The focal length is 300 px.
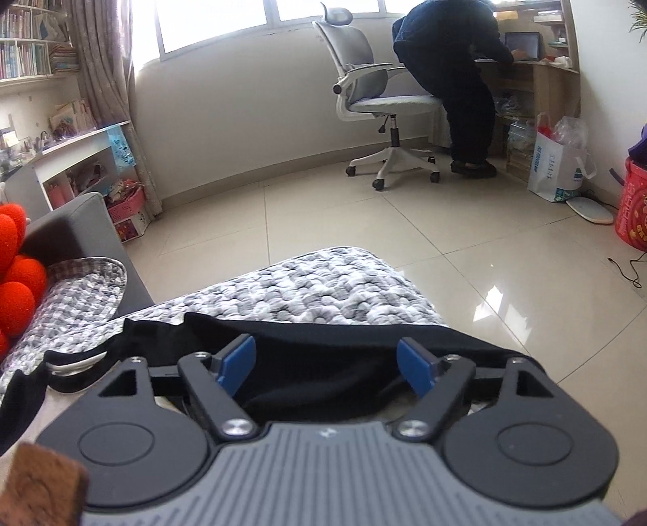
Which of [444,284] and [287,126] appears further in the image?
[287,126]

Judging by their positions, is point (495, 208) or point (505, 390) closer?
point (505, 390)

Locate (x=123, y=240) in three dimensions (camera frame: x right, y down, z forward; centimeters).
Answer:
(-132.3, -18.2, 164.4)

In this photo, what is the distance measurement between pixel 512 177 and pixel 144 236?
232.5cm

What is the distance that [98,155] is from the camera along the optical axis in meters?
1.378

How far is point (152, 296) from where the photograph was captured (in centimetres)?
112.3

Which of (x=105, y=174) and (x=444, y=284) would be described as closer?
(x=444, y=284)

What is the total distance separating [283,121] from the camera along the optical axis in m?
1.854

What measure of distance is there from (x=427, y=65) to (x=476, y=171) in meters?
0.663

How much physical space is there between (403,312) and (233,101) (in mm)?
1946

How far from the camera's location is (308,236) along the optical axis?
49.72 inches

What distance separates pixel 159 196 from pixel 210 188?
398 mm

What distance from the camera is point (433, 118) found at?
1876mm

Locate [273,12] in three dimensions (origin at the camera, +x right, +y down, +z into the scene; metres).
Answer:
(-0.344, -1.683, 1.425)

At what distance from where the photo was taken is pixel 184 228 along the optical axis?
1610mm

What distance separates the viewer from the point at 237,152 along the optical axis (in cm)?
189.4

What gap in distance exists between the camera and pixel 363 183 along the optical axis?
5.473ft
